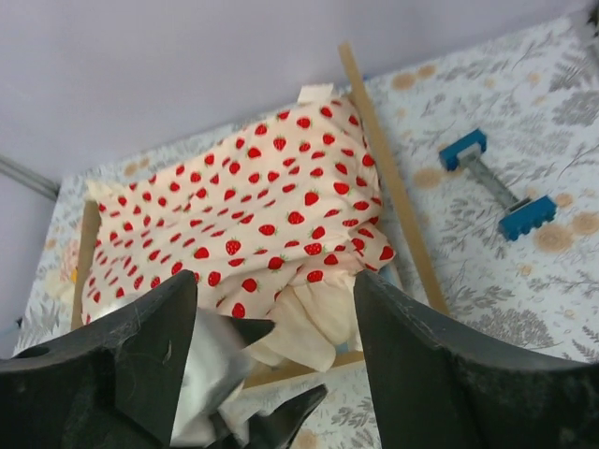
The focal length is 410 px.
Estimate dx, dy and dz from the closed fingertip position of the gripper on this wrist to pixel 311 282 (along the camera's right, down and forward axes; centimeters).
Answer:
(2.1, 4.2, 28.0)

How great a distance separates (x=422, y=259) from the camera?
0.324m

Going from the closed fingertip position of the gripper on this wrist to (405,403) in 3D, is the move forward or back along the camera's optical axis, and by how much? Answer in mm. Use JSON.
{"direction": "back", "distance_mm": 57}

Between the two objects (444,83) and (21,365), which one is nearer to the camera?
(21,365)

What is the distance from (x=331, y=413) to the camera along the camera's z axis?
526mm

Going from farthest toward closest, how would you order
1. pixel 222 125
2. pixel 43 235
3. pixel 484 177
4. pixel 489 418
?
pixel 43 235, pixel 222 125, pixel 484 177, pixel 489 418

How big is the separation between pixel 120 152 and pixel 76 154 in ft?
0.343

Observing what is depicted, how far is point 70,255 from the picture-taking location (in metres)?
0.765

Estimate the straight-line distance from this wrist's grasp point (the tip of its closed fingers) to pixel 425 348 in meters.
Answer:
0.077

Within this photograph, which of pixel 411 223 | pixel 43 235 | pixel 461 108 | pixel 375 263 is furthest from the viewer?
pixel 43 235

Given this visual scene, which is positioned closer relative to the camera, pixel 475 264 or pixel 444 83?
pixel 475 264

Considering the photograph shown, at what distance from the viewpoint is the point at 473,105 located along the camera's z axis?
2.099ft

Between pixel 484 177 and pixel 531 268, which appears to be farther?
pixel 484 177

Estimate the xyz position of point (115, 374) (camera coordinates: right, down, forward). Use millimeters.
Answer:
(-35, 29, 74)

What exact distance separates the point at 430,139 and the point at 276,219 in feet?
1.089

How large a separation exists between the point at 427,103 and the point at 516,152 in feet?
0.539

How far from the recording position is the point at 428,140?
0.644 m

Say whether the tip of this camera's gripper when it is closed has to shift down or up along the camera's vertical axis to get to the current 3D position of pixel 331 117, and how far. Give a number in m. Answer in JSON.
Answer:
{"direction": "up", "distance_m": 0.154}

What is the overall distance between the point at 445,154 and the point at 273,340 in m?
0.362

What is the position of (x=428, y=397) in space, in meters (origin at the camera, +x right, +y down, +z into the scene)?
(0.025, 0.033, 0.078)

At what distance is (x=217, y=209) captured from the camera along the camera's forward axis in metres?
0.511

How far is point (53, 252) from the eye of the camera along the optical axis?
0.894 m

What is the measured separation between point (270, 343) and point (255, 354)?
2.8cm

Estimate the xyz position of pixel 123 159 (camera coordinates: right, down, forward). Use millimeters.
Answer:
(-417, -154, 934)

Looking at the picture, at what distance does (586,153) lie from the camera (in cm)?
54.5

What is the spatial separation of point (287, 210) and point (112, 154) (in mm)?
656

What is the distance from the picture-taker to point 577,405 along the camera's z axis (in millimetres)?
45
